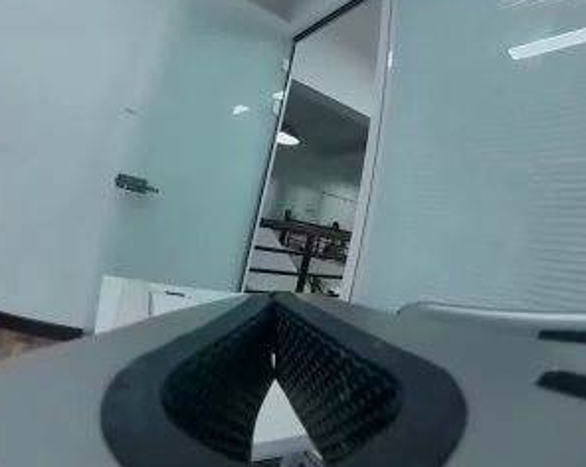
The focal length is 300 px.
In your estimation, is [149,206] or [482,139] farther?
[149,206]

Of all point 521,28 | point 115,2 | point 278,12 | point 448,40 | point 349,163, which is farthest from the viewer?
point 349,163

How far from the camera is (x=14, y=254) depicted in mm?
1228

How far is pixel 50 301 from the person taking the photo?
137.0 centimetres

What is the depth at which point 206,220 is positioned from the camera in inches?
69.10

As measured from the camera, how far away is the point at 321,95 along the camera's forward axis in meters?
2.36

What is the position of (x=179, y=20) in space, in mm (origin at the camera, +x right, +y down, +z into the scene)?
(-691, -1258, 1404)

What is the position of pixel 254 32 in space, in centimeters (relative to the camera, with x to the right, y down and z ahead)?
(-24.6, -133.7, 168.1)

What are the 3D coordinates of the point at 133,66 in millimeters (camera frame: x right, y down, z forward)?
(-902, -897, 1340)

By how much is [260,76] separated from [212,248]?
45.68 inches

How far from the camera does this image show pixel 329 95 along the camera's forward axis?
2.37 m

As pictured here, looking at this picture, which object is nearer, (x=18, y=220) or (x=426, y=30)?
(x=426, y=30)

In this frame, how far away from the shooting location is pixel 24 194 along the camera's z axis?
1.20m

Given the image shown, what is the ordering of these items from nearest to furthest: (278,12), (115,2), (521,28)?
(521,28) < (115,2) < (278,12)

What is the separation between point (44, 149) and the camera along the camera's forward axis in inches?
47.34

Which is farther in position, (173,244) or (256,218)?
(256,218)

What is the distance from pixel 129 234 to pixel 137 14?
129.4cm

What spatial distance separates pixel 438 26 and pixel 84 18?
5.987 feet

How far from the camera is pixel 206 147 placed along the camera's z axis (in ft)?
5.46

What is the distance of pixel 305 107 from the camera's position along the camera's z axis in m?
3.59

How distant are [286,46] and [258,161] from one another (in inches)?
34.54

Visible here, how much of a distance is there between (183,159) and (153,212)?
350mm

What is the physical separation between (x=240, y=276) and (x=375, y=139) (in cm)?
121.1
